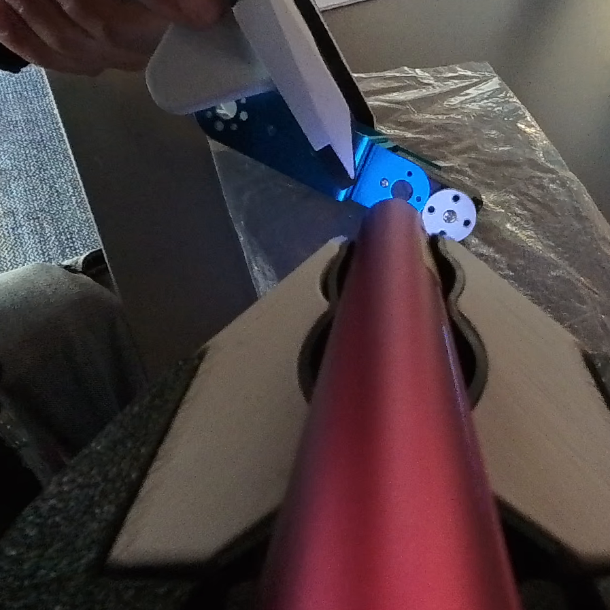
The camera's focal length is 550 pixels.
Prompt: Report the depth value at the red electric screwdriver at pixel (383, 567). Measure in cm. Digits only.
Response: 5.5

Prompt: depth from camera for the lit bracket at pixel (386, 181)
Measure in cm. Digits only.
Response: 20.3

Prompt: Is it more than 10cm from the camera to the white round servo horn at pixel (448, 215)? (yes/no)
Response: yes

Prompt: Depth reading at point (353, 262)? Measure in cm. Digits only.
Response: 12.0

Prompt: If you measured from the camera, would point (166, 104) or point (62, 530) be closer?
Response: point (62, 530)

